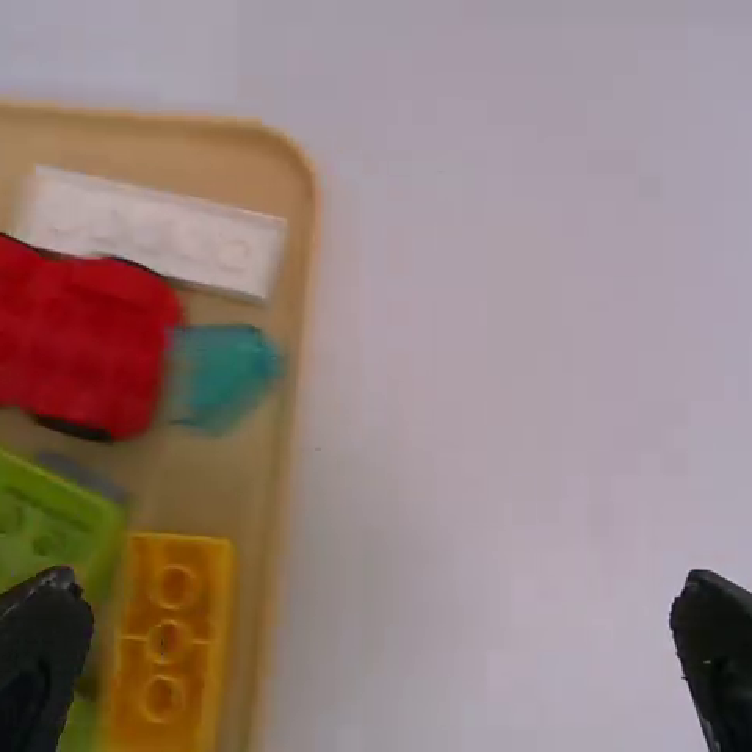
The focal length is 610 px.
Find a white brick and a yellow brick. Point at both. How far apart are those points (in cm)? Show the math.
White brick: pixel (152, 231), depth ≈ 22.3 cm
Yellow brick: pixel (169, 643), depth ≈ 18.6 cm
Difference in the image plane ≈ 13.7 cm
Depth difference = 22.3 - 18.6 = 3.7 cm
Straight-line distance = √(difference in the image plane² + depth difference²) = √(13.7² + 3.7²) = 14.2 cm
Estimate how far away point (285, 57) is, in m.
0.258
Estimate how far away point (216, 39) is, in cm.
25.9
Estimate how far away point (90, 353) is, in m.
0.199
